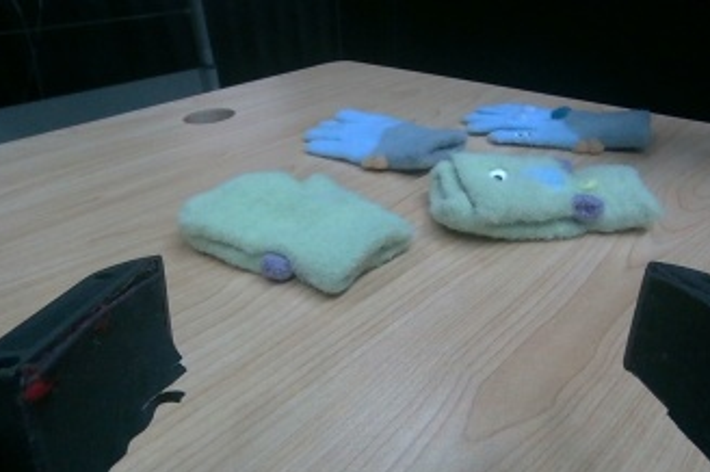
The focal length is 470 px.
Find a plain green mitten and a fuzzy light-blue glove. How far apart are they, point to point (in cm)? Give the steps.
Plain green mitten: pixel (511, 198), depth: about 23.4 cm
Fuzzy light-blue glove: pixel (524, 124), depth: about 36.2 cm
Offset across the image: about 9.1 cm
Depth offset = 36.2 - 23.4 = 12.8 cm
Distance = sqrt(offset across the image^2 + depth offset^2) = sqrt(9.1^2 + 12.8^2) = 15.7 cm
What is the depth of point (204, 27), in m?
1.626
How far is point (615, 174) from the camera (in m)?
0.254
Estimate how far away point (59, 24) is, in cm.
142.2
